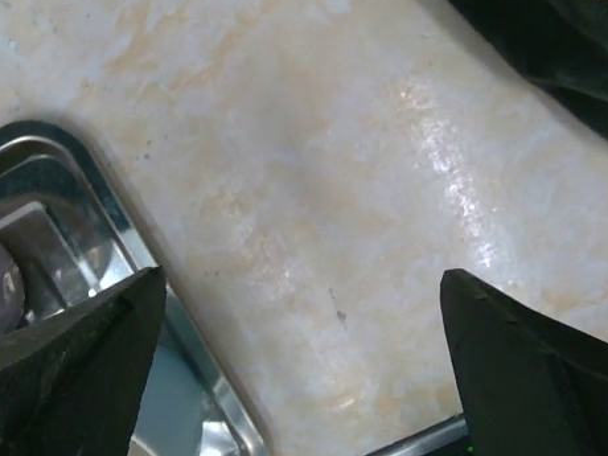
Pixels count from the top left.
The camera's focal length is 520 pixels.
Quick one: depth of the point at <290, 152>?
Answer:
I'd estimate 28.2cm.
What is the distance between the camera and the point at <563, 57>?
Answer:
The depth is 22.2cm.
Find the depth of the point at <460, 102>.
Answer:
27.4cm from the camera.
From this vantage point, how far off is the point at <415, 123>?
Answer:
27.7cm.
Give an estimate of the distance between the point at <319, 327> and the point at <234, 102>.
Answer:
The distance is about 13.4cm.
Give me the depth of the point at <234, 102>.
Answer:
27.9cm from the camera.
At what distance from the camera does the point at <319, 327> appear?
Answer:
Its depth is about 30.0cm.
